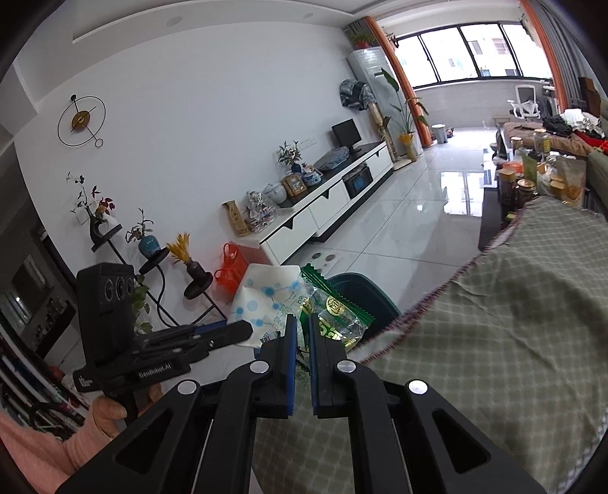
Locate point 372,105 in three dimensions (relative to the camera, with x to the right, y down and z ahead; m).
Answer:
(0.901, -1.952, 2.332)

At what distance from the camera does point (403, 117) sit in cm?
243.3

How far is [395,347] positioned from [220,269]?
1551mm

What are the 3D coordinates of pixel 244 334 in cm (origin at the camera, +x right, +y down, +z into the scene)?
(-4.8, 6.2, 19.0)

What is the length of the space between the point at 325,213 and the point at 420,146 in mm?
2092

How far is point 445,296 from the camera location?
0.17 m

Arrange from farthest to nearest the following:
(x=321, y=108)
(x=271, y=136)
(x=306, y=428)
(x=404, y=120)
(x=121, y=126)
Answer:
(x=404, y=120) → (x=321, y=108) → (x=271, y=136) → (x=121, y=126) → (x=306, y=428)

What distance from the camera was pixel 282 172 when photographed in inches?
75.31

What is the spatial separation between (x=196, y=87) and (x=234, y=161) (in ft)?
2.38

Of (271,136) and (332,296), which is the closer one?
(332,296)

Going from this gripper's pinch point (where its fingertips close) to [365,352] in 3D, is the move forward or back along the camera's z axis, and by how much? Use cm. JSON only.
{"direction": "forward", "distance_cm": 4.5}

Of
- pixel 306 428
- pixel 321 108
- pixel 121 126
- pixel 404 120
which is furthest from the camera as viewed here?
pixel 404 120

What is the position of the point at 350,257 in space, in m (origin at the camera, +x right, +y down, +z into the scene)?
(0.334, -0.031, 1.544)

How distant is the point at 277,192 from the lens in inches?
69.22

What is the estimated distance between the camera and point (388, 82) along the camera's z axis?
7.095ft

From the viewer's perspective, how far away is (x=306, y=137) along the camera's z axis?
2.04 metres

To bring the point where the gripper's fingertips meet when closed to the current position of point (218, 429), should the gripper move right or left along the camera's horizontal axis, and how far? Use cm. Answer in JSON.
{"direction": "left", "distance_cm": 2.4}

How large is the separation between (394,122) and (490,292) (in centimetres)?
316.2

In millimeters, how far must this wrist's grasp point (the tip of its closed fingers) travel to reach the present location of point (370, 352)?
77

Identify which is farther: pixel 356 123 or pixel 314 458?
pixel 356 123

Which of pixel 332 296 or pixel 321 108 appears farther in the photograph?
pixel 321 108

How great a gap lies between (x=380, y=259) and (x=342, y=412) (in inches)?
55.48

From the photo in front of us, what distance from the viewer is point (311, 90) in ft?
6.57

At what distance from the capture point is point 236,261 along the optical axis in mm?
1593

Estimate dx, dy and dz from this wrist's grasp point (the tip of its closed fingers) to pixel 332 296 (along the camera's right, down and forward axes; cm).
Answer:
(1.9, -1.5, 1.3)

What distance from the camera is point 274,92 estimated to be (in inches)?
68.58

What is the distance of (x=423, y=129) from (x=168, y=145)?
3.21 m
